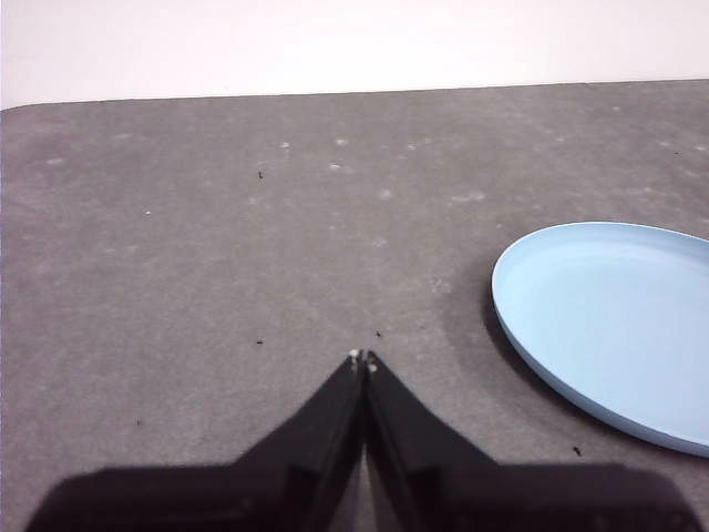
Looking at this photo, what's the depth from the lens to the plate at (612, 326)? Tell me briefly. The plate at (612, 326) is at a depth of 0.318 m.
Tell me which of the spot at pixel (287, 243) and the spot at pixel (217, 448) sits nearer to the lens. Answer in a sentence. In the comparison between the spot at pixel (287, 243) and the spot at pixel (217, 448), the closer to the camera is the spot at pixel (217, 448).
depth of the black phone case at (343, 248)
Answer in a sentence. I can't answer that: there isn't a black phone case in the photo.
